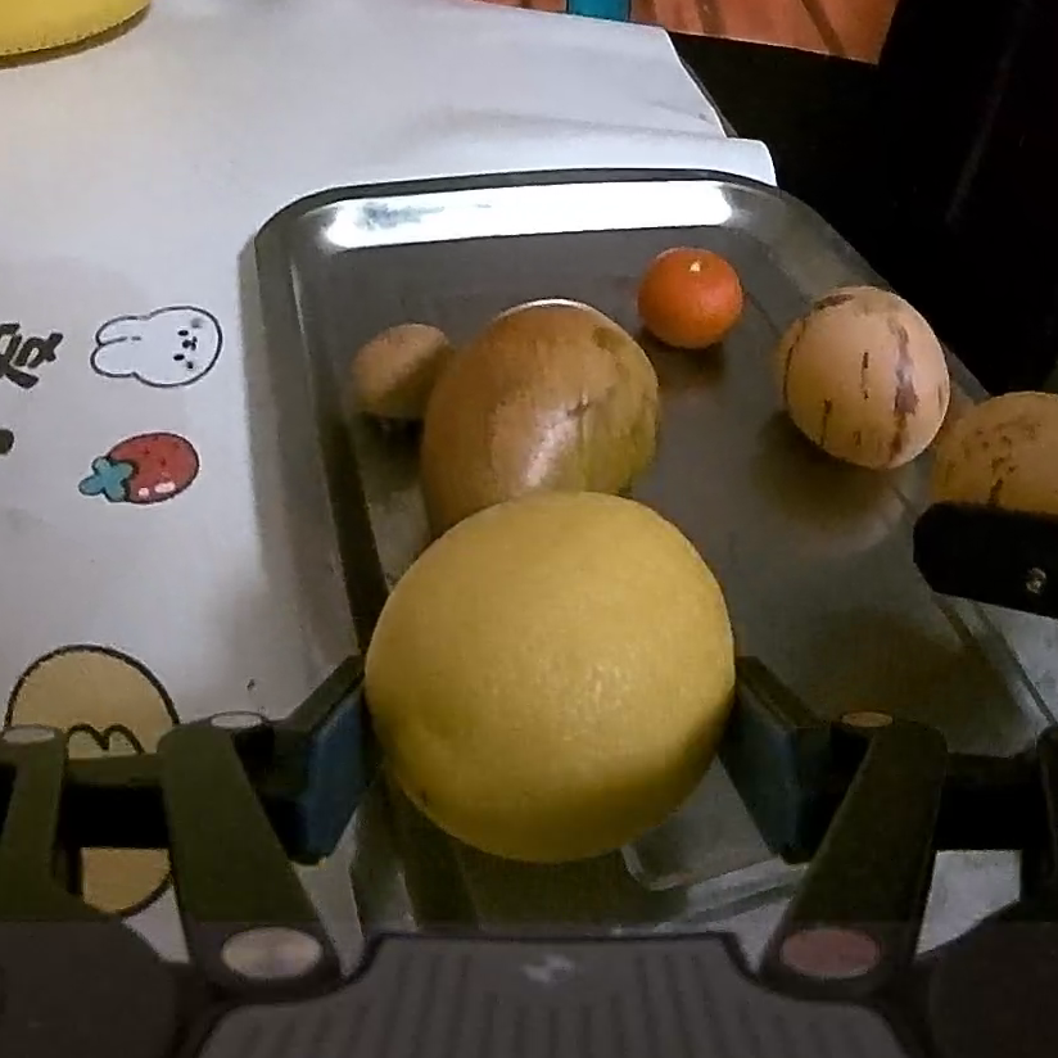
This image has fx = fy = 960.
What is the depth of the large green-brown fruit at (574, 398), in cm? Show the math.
Real size ≈ 5.4 cm
Edge pixels: (422, 432), (657, 380)
Size in pixels = √((657 − 422)² + (432 − 380)²) = 241 px
Depth = focal length × real size / size in pixels = 960 × 5.4 / 241 = 21.5 cm
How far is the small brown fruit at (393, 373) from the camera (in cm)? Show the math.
Real size ≈ 2.7 cm
Edge pixels: (374, 421), (413, 324)
Size in pixels = √((413 − 374)² + (421 − 324)²) = 105 px
Depth = focal length × real size / size in pixels = 960 × 2.7 / 105 = 24.7 cm
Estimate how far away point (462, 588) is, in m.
0.13
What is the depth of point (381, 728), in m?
0.13
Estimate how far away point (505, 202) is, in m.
0.34
